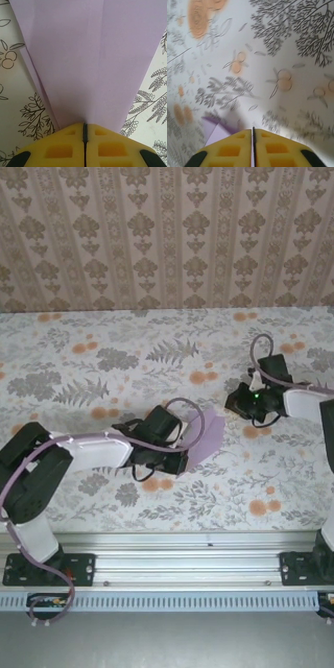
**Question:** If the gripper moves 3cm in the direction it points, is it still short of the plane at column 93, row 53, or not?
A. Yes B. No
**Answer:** B

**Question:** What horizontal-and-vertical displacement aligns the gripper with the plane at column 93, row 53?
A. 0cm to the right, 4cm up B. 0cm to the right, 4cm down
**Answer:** A

